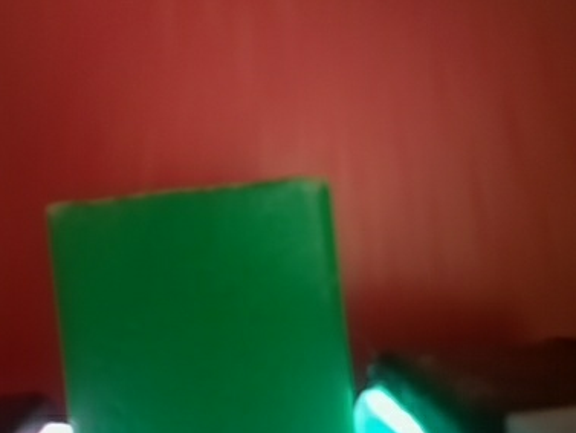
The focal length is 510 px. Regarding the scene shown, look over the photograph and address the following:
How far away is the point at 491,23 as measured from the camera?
103mm

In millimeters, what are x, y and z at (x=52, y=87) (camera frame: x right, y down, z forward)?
(-44, -25, 92)

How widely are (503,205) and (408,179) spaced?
1.9cm

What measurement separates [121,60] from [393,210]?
0.193ft

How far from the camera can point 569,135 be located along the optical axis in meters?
0.10

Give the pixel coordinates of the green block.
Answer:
(205, 383)

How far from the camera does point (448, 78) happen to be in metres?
0.10

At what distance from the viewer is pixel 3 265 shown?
0.291 ft

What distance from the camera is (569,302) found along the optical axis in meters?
0.10

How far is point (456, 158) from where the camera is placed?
0.10 metres

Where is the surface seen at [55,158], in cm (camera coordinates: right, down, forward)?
(-4.4, -1.1, 9.1)

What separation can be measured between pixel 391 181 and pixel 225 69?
0.124ft

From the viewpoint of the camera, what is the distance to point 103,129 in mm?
93

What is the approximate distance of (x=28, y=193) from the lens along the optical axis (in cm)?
9.0

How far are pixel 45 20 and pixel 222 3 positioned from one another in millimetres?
34
